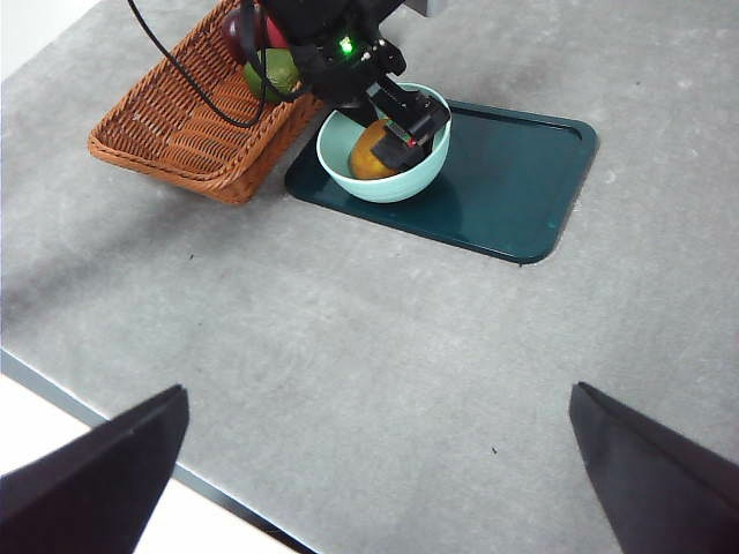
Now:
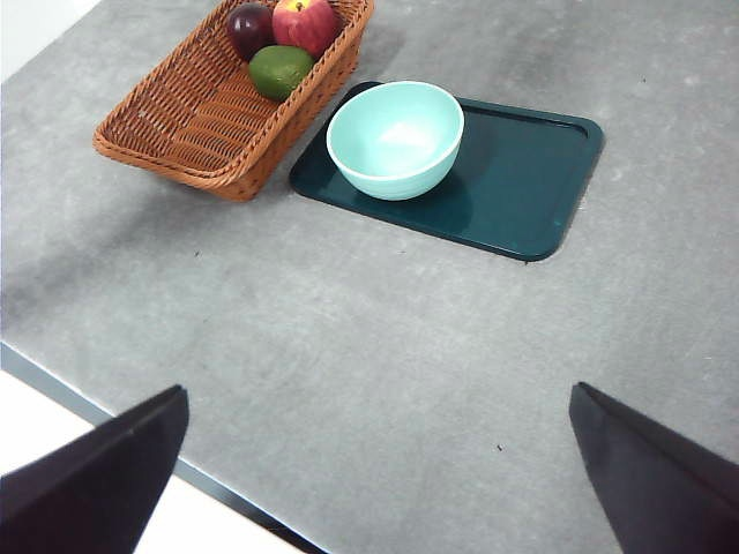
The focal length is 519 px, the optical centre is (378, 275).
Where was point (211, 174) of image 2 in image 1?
[206, 177]
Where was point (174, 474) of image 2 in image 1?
[172, 476]
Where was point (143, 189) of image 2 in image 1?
[138, 192]
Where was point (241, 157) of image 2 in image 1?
[236, 160]
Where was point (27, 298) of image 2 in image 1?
[21, 301]
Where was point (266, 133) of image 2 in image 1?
[260, 136]
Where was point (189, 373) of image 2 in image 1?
[184, 376]
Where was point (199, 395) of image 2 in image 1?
[194, 398]
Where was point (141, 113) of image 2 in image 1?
[136, 116]
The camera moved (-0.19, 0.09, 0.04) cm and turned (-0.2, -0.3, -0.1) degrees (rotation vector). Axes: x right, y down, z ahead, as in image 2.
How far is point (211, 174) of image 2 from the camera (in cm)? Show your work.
In image 1: (206, 177)
Lens distortion: small
Without the rotation = (206, 177) rotated by (0.2, 0.3, 0.1) degrees = (209, 175)
Parallax in x = 209 − 211 = -2 px, too small to triangulate
Depth by eye ≈ 45.9 cm
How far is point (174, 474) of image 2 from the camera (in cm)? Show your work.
In image 1: (172, 476)
Lens distortion: small
Without the rotation = (172, 476) rotated by (0.2, 0.3, 0.1) degrees = (175, 473)
Parallax in x = 175 − 174 = 1 px, too small to triangulate
Depth by eye ≈ 38.7 cm
